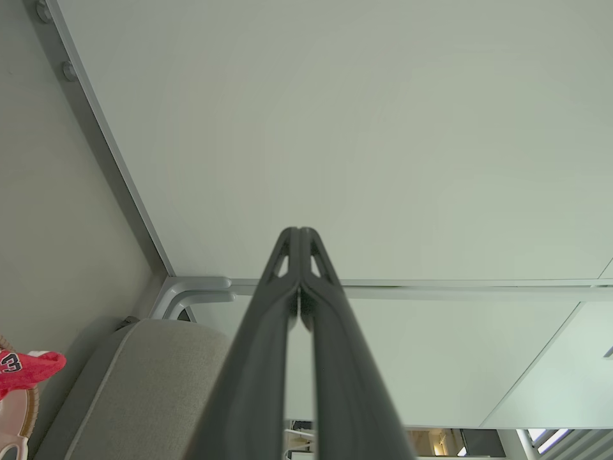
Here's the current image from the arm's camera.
The estimated depth of point [151, 64] from the camera is 55.7 cm.
The photo places point [415, 390] at a depth of 112.7 cm.
Judging by eye, point [497, 205] is 70.8 cm from the camera.
